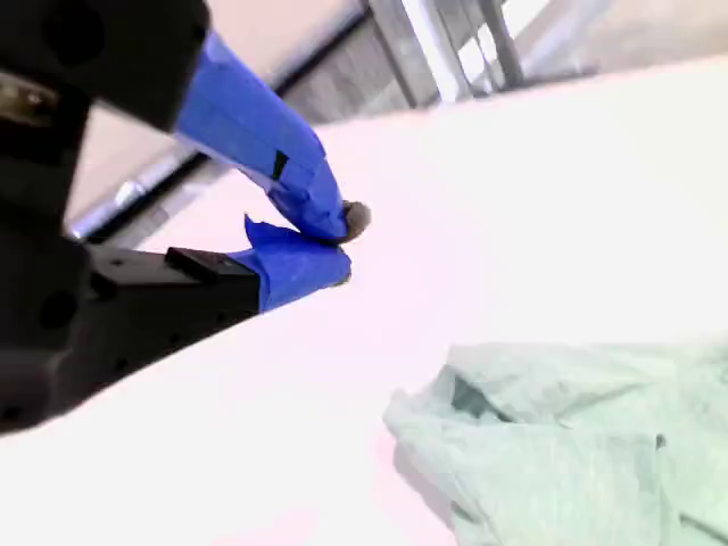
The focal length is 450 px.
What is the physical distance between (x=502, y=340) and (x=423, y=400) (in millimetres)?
45

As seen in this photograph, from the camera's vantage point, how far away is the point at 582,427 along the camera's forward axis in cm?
16.7

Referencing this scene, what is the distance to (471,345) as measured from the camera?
0.208 meters

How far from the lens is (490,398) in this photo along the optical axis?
186 millimetres

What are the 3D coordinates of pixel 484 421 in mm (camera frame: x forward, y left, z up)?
(186, -48, -59)

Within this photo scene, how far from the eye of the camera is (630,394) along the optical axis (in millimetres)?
165

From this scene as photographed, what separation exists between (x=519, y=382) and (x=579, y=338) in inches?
1.25

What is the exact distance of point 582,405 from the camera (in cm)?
17.1

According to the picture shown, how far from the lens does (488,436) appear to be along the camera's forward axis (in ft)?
0.578

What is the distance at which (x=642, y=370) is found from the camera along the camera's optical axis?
0.166m

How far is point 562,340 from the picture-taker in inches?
7.46

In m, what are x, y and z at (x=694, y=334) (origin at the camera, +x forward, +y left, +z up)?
(0.164, -0.121, -0.021)

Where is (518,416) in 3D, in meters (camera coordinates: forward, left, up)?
(0.178, -0.060, -0.055)

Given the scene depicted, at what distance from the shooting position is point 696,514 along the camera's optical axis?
137 millimetres

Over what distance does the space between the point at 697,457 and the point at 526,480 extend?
55mm

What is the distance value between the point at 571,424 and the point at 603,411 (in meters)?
0.013
